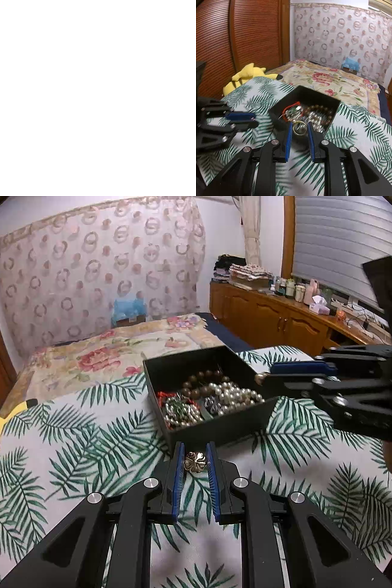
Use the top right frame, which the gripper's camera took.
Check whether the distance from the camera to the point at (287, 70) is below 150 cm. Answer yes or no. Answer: yes
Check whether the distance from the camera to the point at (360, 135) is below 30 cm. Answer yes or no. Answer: yes
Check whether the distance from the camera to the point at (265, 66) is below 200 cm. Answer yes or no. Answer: yes
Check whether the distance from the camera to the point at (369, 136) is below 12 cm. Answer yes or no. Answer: no
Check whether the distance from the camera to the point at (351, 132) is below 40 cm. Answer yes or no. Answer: yes
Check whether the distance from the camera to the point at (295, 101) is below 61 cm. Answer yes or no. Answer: yes
